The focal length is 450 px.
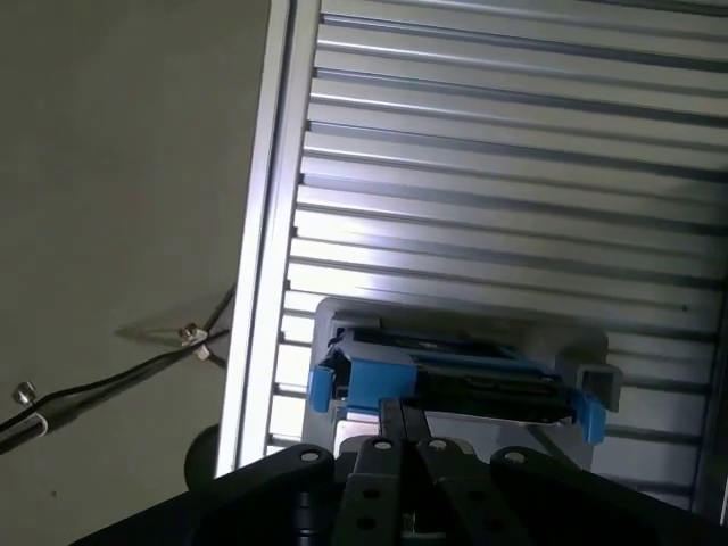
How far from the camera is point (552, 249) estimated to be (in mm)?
339

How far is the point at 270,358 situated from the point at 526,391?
0.682 feet

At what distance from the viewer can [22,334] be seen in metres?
1.163

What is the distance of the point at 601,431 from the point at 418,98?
261 millimetres

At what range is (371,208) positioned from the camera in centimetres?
34.1

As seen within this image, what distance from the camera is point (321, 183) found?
1.126ft

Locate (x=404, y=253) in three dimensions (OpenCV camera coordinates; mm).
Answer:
(31, -20, 339)

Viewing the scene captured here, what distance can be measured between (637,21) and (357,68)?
8.45 inches

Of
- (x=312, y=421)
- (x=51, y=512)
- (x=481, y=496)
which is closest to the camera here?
(x=481, y=496)

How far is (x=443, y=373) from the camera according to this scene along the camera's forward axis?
19.1 centimetres

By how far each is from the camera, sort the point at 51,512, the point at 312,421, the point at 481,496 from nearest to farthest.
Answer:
the point at 481,496, the point at 312,421, the point at 51,512

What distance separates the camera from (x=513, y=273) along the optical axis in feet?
1.111

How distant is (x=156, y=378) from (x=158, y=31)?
0.890 m

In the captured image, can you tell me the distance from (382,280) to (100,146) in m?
1.130

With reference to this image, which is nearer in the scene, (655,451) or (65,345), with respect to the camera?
(655,451)

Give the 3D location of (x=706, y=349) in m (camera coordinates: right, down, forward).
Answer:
(0.260, 0.053, 0.337)

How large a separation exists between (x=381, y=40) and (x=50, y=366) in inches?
48.26

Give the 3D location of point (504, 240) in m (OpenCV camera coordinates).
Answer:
(0.106, -0.029, 0.338)

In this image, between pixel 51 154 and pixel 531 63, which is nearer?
pixel 531 63

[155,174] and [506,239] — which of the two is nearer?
[506,239]

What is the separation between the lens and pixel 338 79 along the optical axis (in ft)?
1.127

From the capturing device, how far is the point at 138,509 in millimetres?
1130

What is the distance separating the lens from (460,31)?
0.339 meters
